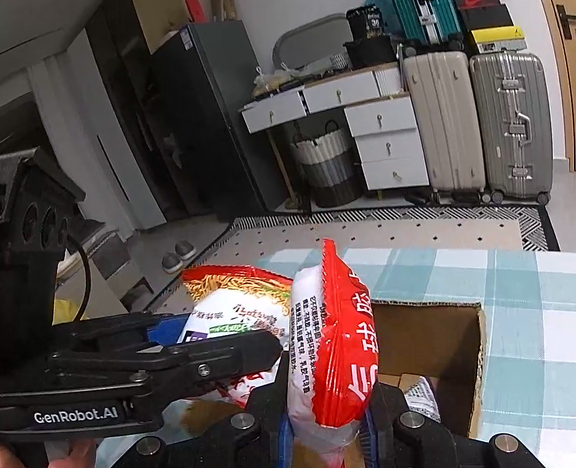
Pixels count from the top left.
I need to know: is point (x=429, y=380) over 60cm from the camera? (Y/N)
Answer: N.
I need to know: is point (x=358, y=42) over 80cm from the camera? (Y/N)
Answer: Y.
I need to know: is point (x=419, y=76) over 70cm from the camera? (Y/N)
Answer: Y.
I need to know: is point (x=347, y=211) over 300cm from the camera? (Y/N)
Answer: N.
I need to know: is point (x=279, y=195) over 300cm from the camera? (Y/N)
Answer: N.
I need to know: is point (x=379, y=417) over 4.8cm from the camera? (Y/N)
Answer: Y.
